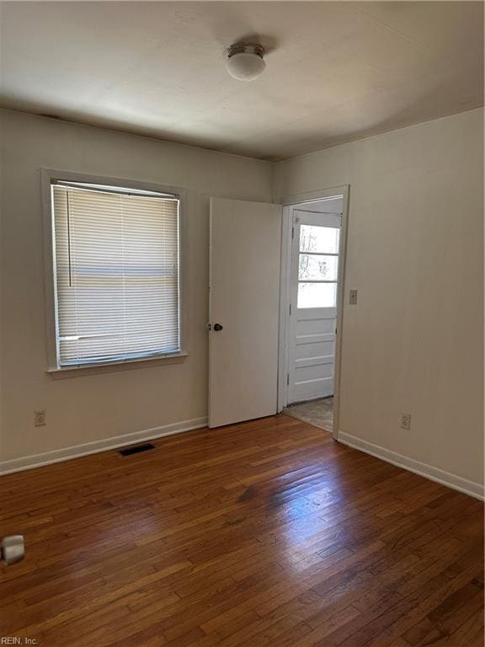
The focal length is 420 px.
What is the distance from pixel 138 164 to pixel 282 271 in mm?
1662

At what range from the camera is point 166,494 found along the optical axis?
8.96 ft

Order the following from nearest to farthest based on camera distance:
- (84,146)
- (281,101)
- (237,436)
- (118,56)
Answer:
(118,56)
(281,101)
(84,146)
(237,436)

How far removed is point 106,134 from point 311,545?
10.2 feet

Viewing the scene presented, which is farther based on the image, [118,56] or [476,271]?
[476,271]

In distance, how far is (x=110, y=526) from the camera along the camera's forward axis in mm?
2377

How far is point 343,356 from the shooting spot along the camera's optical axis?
3.54m

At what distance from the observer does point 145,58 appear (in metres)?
2.03

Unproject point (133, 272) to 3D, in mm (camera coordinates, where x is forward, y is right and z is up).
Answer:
(3389, -885, 414)

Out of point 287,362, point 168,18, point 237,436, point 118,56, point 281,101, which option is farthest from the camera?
point 287,362

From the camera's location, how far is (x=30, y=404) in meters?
3.03

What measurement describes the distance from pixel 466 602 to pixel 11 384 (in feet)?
9.67

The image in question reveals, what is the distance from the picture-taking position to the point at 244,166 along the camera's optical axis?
12.9 ft

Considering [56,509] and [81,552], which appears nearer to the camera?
[81,552]

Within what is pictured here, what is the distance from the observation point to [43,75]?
2.23 meters

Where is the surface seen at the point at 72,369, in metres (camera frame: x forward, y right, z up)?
(3.15, -1.28, -0.35)

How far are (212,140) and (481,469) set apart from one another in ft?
10.2

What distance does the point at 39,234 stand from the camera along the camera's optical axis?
9.62 ft

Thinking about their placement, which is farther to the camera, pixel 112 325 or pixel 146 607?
pixel 112 325

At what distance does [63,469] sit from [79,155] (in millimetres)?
2299

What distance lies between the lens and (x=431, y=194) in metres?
2.87

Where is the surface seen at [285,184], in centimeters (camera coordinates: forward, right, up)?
(403, 41, 134)

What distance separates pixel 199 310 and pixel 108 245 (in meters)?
0.98
